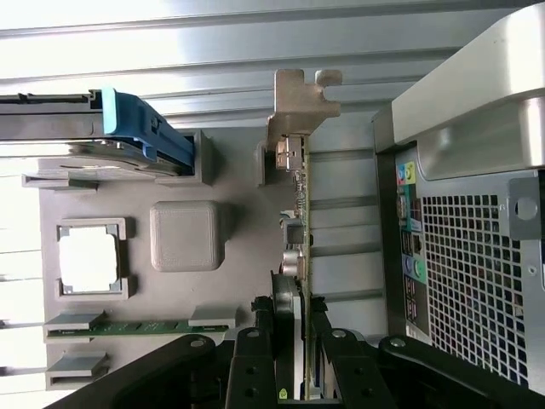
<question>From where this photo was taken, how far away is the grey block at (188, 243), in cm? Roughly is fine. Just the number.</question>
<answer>14</answer>
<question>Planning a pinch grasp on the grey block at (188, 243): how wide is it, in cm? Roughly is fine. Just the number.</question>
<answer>3</answer>
